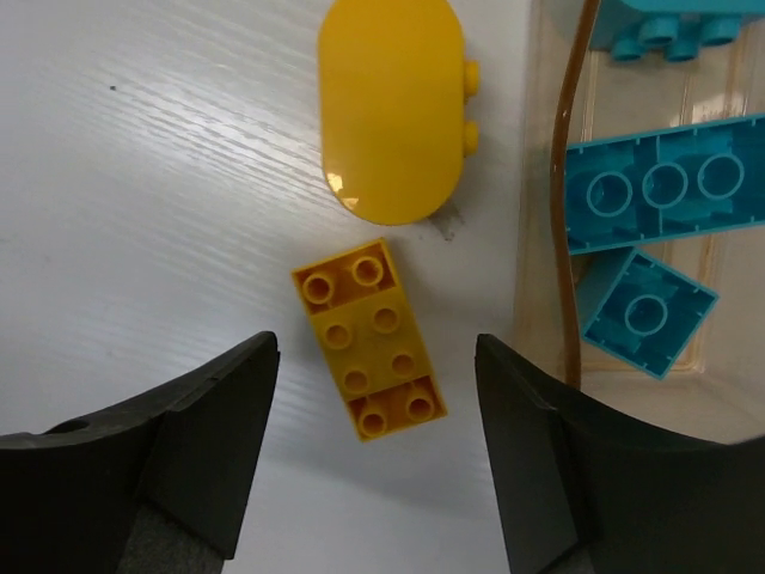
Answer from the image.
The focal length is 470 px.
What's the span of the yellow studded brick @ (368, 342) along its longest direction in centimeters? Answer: 6.1
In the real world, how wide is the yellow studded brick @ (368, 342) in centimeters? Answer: 3.1
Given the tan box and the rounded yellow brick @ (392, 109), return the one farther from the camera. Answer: tan box
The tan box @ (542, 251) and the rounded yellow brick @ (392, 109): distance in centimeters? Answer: 7.3
